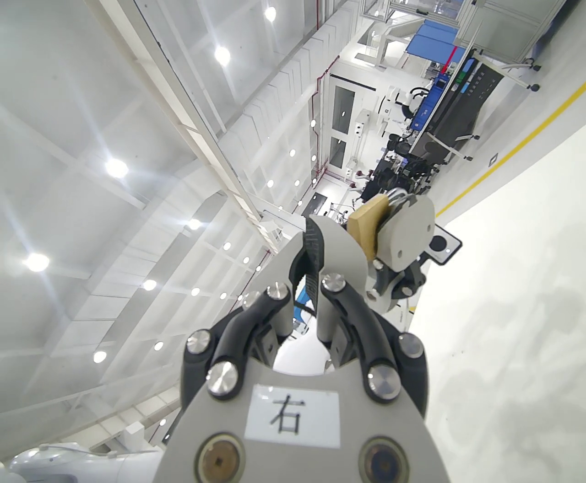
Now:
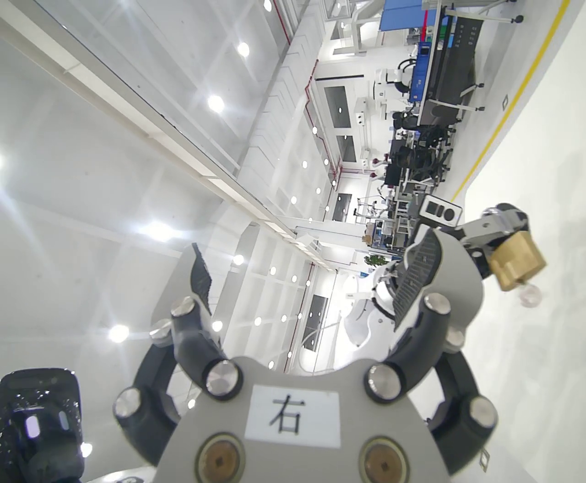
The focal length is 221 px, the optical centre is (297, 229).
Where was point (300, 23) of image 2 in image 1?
[335, 13]
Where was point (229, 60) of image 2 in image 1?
[252, 18]
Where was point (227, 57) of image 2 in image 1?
[251, 14]
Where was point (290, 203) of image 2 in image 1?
[266, 185]
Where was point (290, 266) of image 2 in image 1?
[246, 247]
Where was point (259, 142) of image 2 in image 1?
[254, 113]
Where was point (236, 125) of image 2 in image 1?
[236, 86]
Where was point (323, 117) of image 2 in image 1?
[325, 114]
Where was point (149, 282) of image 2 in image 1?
[86, 218]
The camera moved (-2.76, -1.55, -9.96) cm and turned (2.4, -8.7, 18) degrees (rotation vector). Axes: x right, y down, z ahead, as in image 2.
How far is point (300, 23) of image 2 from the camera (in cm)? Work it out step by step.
Match in image 1: (335, 13)
Lens distortion: too large to triangulate
Depth by eye ≈ 504.4 cm
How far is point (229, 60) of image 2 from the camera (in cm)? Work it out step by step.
Match in image 1: (252, 18)
Lens distortion: too large to triangulate
Depth by eye ≈ 417.7 cm
